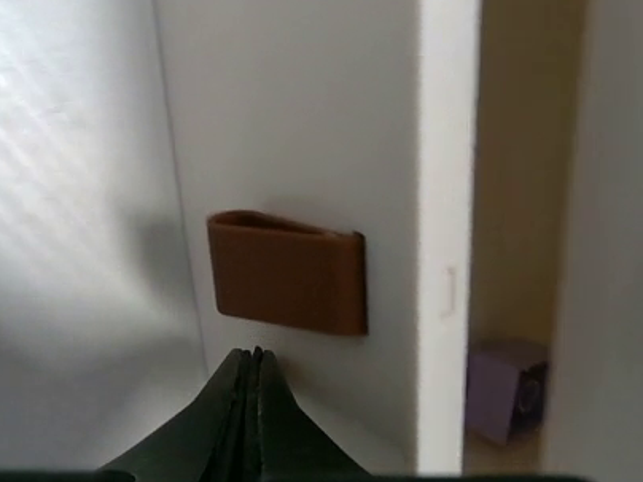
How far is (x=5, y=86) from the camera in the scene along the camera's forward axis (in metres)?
0.12

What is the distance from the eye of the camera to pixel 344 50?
10.1 cm

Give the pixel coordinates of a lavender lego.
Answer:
(508, 393)

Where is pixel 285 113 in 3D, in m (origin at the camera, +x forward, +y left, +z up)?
(0.116, 0.007, 0.023)

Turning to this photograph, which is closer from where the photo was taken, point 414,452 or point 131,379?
point 414,452

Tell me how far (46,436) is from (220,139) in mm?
83

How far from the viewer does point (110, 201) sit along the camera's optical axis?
144 millimetres

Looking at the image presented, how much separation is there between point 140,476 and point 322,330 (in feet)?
0.16

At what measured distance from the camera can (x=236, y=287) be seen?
0.406ft

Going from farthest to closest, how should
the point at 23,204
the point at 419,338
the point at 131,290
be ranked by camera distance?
1. the point at 131,290
2. the point at 23,204
3. the point at 419,338

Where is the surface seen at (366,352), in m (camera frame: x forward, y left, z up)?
(0.117, -0.008, -0.021)

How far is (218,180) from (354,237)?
0.04 meters

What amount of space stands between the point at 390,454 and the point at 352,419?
10 mm

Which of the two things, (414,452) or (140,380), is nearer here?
(414,452)

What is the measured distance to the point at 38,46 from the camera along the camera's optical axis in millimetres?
127

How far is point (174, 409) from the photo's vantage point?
16.8cm

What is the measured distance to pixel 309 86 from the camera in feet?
0.36

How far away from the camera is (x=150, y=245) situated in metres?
0.15
